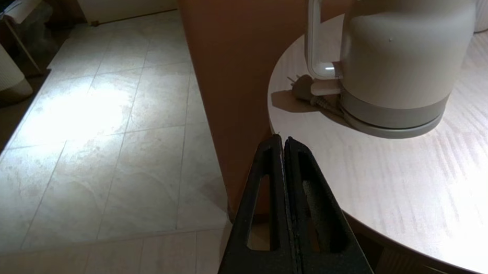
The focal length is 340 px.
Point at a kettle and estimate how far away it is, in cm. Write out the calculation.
Position in the image: (408, 24)
Edge pixels: (305, 54), (465, 54)
Size in pixels = 465 - 305 = 160 px
Real size ≈ 17.6 cm
Depth = focal length · real size / size in pixels = 340 · 17.6 / 160 = 37.4 cm
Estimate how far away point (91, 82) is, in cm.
200.8
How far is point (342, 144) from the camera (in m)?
0.431
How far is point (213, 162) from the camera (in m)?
1.487
